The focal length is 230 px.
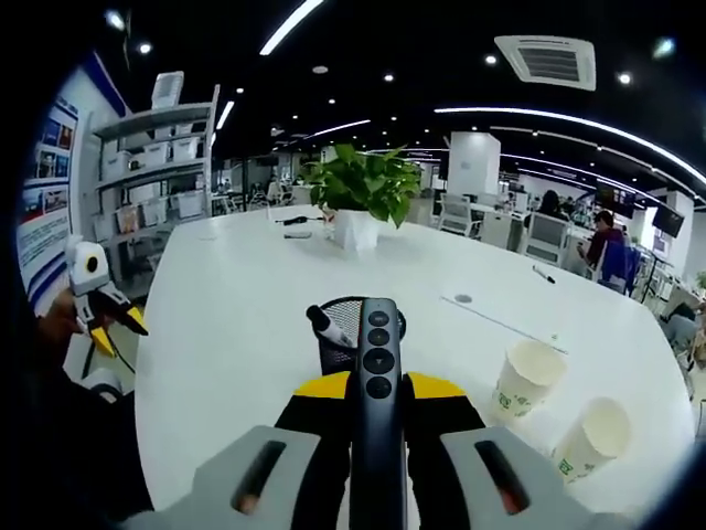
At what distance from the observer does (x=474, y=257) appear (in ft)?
2.45

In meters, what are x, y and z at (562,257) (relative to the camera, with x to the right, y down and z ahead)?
(2.095, -0.137, 1.915)

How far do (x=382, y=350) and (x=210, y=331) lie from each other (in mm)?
331

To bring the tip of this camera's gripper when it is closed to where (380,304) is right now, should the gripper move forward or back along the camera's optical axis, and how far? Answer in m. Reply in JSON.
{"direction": "forward", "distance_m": 0.020}

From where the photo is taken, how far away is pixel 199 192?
1.81 m

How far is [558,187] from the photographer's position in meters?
4.41

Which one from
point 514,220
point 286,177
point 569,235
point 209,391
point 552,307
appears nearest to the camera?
point 209,391

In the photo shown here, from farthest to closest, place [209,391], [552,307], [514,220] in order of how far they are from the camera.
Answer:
[514,220]
[552,307]
[209,391]

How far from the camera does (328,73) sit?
2.74 metres

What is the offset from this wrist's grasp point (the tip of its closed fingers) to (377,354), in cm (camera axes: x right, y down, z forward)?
(-0.8, -1.0, -0.9)

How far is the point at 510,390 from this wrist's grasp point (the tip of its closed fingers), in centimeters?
14.6

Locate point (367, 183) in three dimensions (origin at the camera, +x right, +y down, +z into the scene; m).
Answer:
(-0.007, -0.218, 0.562)

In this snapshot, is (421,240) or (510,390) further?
(421,240)

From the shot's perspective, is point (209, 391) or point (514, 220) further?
point (514, 220)

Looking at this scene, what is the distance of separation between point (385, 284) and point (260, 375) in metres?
0.34

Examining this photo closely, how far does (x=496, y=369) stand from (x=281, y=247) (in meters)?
0.69

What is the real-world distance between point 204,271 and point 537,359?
0.72 m

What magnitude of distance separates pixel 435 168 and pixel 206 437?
616.8 centimetres

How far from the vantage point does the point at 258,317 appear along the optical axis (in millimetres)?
363

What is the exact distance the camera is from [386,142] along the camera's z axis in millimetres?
5485

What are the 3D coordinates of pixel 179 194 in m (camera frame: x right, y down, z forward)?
(-1.974, -0.777, 1.694)

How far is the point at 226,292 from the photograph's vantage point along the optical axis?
430 mm

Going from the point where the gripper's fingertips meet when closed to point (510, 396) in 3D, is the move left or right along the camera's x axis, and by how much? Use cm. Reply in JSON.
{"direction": "right", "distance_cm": 12.6}

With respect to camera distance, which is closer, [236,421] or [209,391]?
[236,421]

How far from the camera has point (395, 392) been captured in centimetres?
9.6

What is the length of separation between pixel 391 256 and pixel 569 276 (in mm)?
693

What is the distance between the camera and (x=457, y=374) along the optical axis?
0.27 meters
